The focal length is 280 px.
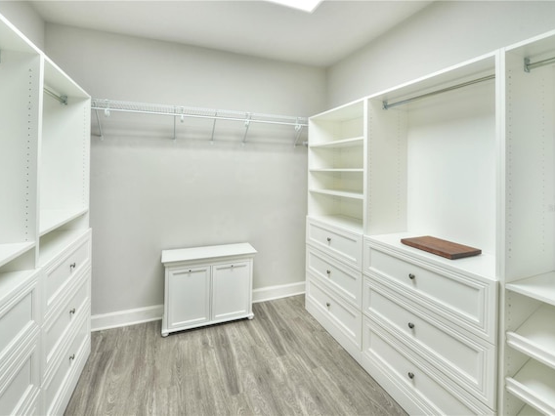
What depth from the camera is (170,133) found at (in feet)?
8.42

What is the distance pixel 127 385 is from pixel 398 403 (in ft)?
5.68

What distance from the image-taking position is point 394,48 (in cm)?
231

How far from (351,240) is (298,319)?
105 cm

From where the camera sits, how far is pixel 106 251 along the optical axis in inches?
96.2

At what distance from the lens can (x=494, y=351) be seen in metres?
1.24

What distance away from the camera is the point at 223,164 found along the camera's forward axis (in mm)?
2787

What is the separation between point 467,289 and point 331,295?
122cm

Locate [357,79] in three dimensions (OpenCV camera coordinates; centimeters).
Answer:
(78, -127, 275)

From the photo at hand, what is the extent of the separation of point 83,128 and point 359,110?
85.3 inches

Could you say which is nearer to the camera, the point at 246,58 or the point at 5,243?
the point at 5,243

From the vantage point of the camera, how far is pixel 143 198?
252 centimetres

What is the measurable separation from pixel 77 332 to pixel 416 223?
250 cm

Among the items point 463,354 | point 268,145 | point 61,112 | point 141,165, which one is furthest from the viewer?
point 268,145

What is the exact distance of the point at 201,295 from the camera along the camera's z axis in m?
2.46

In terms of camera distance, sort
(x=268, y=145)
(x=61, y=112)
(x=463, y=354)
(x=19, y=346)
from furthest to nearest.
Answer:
(x=268, y=145) > (x=61, y=112) > (x=463, y=354) > (x=19, y=346)

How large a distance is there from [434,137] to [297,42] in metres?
1.51

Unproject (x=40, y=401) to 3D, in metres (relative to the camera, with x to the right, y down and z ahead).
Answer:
(-1.12, 0.92, 1.27)

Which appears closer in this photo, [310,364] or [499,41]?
[499,41]

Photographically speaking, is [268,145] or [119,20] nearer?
[119,20]

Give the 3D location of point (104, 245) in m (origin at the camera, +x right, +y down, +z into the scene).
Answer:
(-1.56, 0.34, 2.43)

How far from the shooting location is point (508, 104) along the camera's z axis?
3.99 feet

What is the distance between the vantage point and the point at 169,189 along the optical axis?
2.61 m
